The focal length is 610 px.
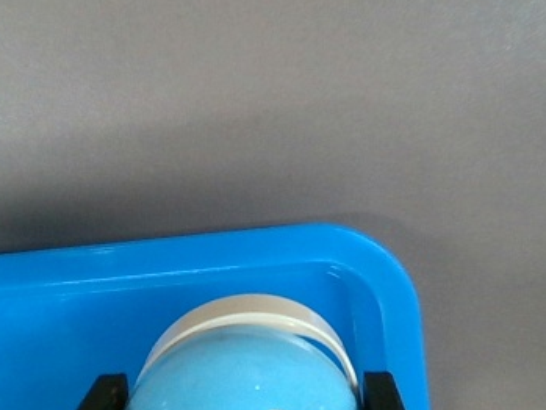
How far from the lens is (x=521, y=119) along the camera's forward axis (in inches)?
9.21

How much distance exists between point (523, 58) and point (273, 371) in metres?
0.169

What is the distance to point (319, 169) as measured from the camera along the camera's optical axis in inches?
9.64

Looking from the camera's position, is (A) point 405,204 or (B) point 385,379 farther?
(A) point 405,204

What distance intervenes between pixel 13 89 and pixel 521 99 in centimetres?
20.7

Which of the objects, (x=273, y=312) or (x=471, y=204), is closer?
(x=273, y=312)

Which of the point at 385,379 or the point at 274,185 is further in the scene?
the point at 274,185

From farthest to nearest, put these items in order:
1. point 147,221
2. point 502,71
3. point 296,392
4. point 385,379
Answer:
1. point 147,221
2. point 502,71
3. point 385,379
4. point 296,392

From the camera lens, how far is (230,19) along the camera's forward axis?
0.239m

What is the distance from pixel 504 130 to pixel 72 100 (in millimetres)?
176

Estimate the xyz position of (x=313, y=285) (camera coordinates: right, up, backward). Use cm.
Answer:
(1.7, -3.3, -24.9)

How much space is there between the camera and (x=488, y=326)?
248 mm

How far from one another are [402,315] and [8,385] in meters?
0.176

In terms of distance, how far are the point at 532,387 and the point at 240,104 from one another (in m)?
0.167

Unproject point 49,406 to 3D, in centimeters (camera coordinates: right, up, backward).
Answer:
(-9.8, -8.8, -27.0)

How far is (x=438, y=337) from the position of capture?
0.250 m

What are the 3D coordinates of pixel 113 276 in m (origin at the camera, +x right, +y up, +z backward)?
(-0.059, -0.026, -0.226)

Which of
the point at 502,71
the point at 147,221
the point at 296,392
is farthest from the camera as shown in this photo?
the point at 147,221

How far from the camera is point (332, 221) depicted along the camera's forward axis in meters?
0.247

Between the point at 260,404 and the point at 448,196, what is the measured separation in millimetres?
146

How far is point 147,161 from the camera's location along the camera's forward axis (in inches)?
9.90

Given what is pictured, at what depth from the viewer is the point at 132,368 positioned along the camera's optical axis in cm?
26.3

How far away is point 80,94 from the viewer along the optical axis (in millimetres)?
250
